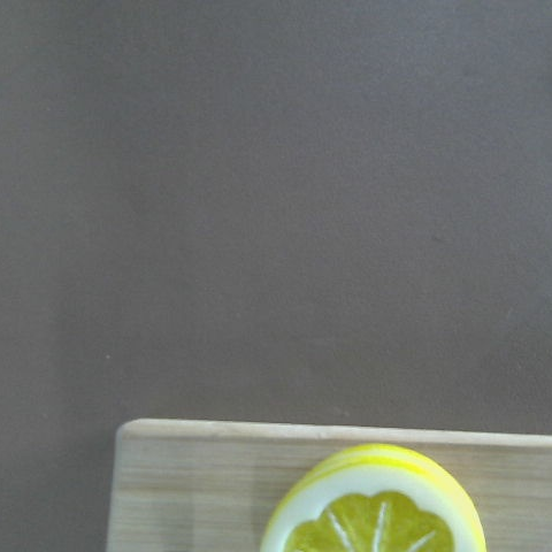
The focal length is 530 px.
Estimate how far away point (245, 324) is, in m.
0.186
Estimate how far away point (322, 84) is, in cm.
19.8
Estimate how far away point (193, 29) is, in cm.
20.5
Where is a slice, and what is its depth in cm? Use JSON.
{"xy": [373, 497], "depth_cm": 13.7}
